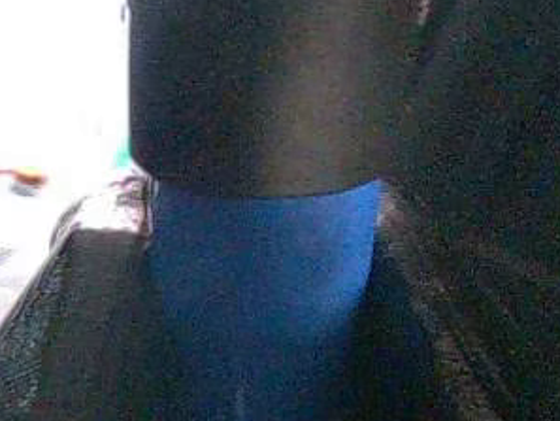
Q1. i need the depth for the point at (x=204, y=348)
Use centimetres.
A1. 7.2

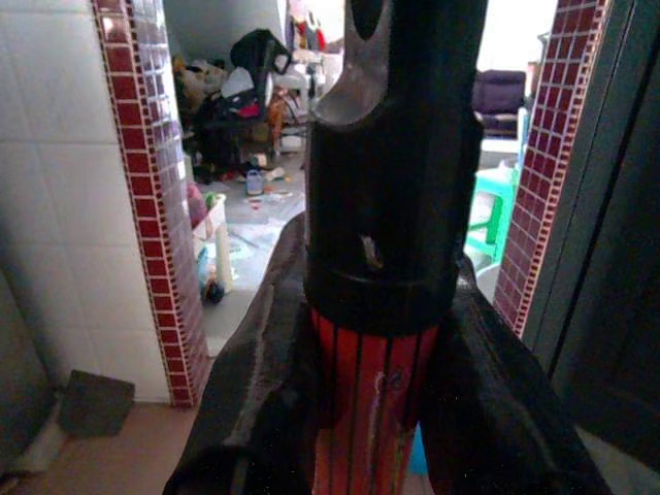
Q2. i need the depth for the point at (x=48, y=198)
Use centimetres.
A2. 89.8

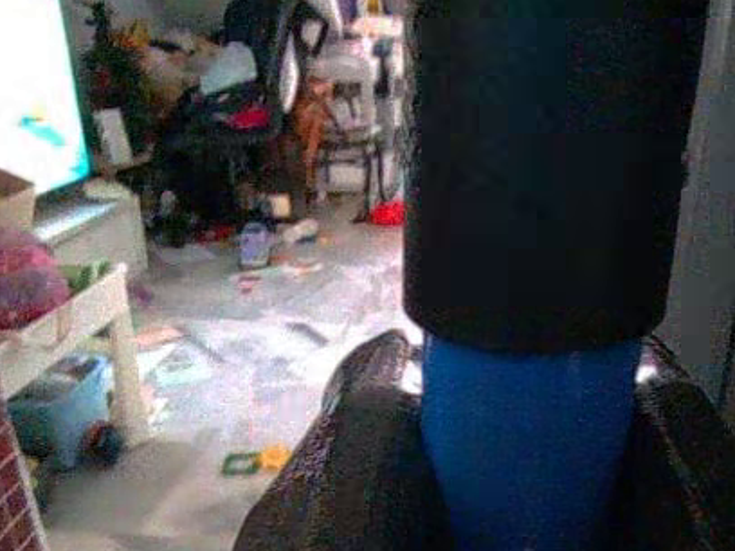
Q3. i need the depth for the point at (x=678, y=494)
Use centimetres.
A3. 6.1

